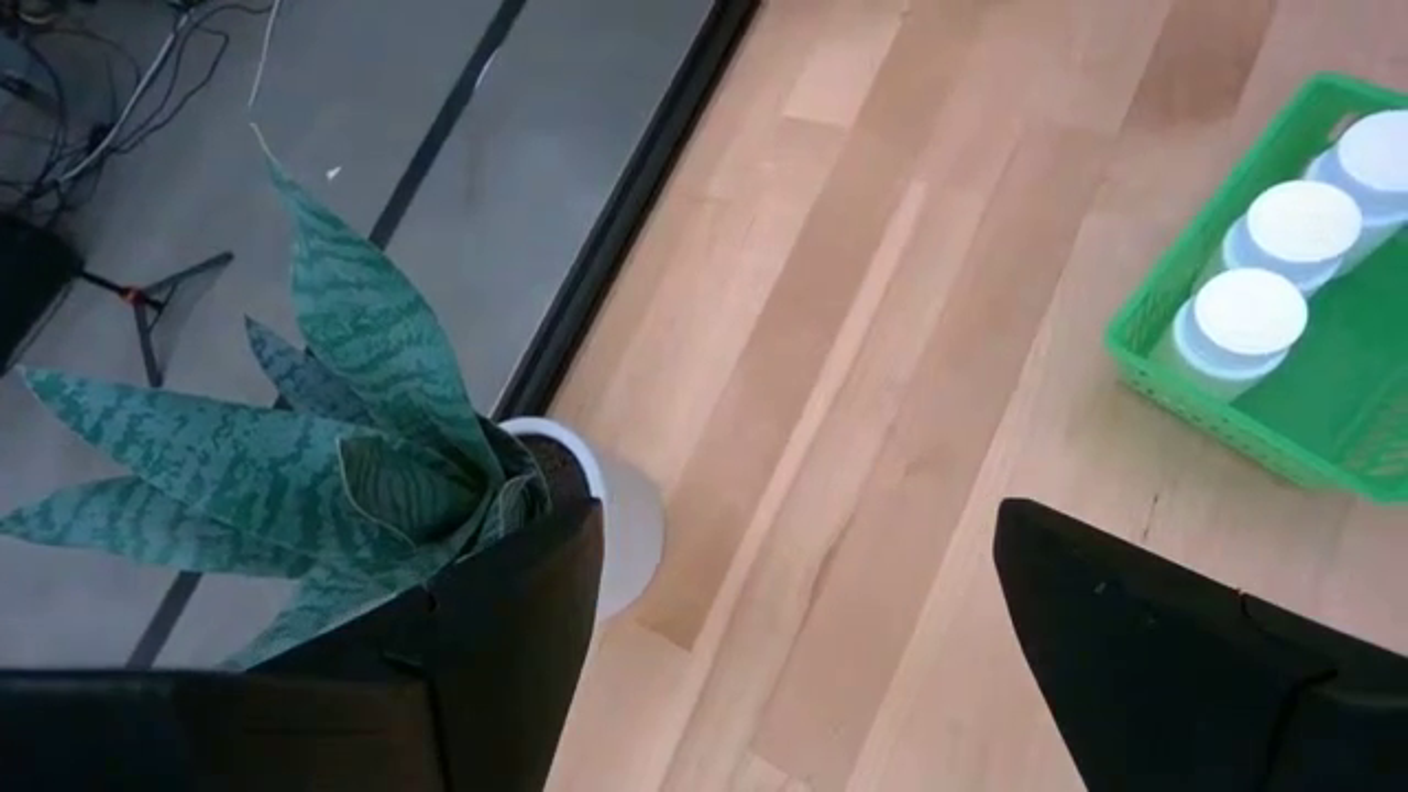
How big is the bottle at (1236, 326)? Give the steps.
Real size ≈ 4.9 cm
Opposite edges: (1198, 387), (1271, 274)
Size in the image = √((1271 − 1198)² + (387 − 274)²) = 135 px
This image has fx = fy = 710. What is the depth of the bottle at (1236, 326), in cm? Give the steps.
Distance from the camera = focal length × real size / size in the image = 710 × 4.9 / 135 = 25.8 cm
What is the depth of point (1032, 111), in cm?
40.1
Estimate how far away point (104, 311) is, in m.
2.04
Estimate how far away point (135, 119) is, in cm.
231.0
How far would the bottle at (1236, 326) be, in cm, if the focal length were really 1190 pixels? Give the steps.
Distance from the camera = focal length × real size / size in the image = 1190 × 4.9 / 135 = 43.2 cm
